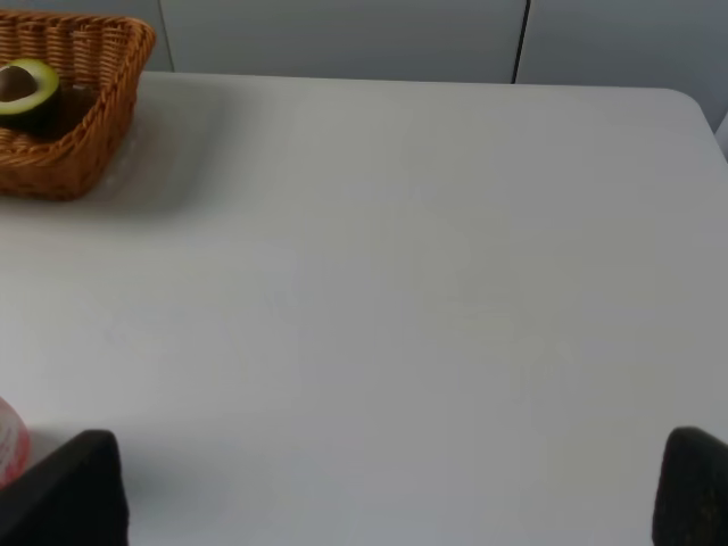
How far across, left or right, is the basket located at (x=68, y=135) from the jaws? Give it in inches. Answer in a sentence. Seen from the wrist camera, the basket located at (x=68, y=135) is offset from the fingertips by 8.2 inches to the left.
Is the basket located at (x=68, y=135) still farther away than 30 inches along the line the tool tip is pointing? Write 1 for yes and 0 for no. 0
